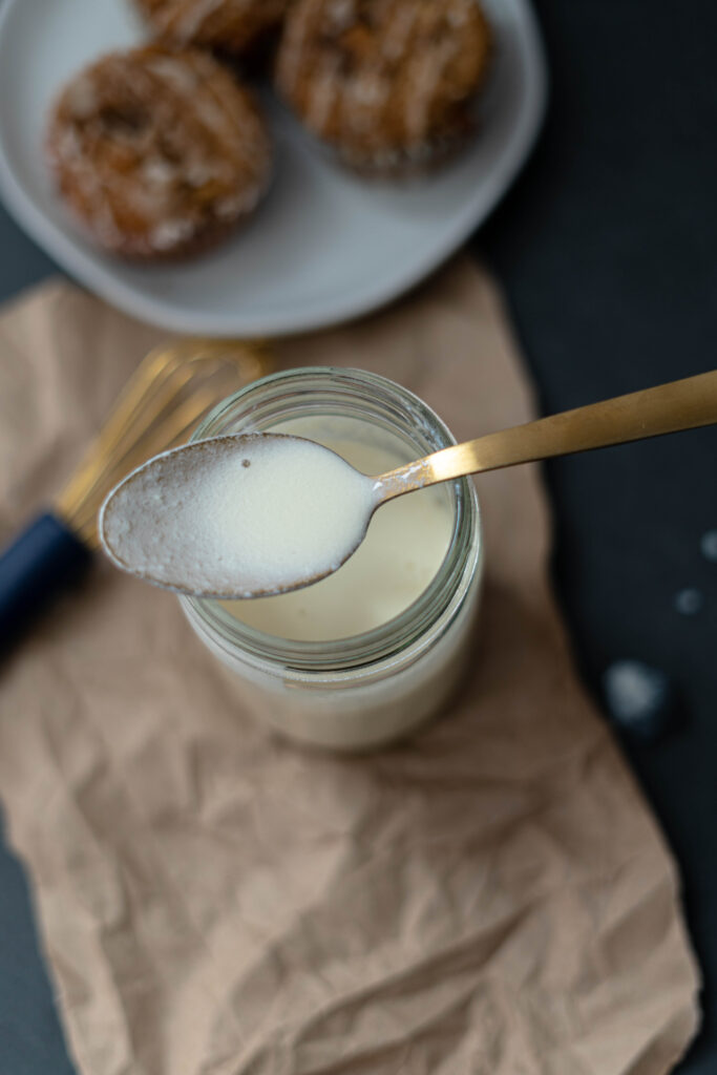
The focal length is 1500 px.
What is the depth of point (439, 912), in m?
0.44
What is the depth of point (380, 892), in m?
0.44
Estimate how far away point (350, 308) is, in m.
0.47
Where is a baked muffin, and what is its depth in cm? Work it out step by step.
Position in the image: (160, 150)
Edge pixels: (51, 114), (265, 189)
Size in pixels = √((265 - 51)² + (189 - 114)²) = 227 px
True size ≈ 7.1 cm
Distance from the camera = focal length · true size / size in pixels = 1500 · 7.1 / 227 = 46.9 cm
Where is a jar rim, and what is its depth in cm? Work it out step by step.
Position in the image: (409, 615)
Edge pixels: (345, 367), (348, 669)
Size in pixels = √((348 - 345)² + (669 - 367)²) = 302 px
True size ≈ 7.0 cm
Distance from the camera = focal length · true size / size in pixels = 1500 · 7.0 / 302 = 34.8 cm
